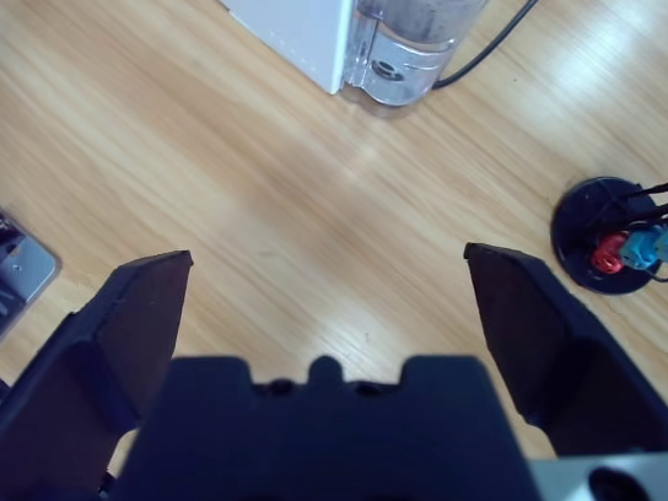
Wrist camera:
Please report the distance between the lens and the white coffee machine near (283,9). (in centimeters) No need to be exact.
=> 29 centimeters
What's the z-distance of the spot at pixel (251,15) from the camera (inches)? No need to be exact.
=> 13 inches
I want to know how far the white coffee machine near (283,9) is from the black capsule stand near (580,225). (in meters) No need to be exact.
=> 0.32 meters
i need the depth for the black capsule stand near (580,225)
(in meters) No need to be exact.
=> 0.34 meters
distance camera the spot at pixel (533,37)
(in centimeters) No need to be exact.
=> 37 centimeters
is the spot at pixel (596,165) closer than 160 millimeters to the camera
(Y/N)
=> N
